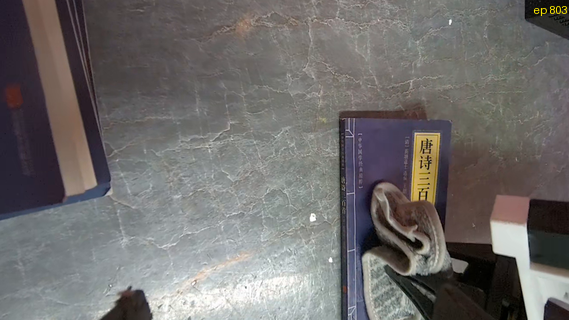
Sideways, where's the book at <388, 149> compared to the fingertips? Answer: It comes to 0.095 m to the right.
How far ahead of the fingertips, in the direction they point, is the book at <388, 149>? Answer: It's 0.191 m.
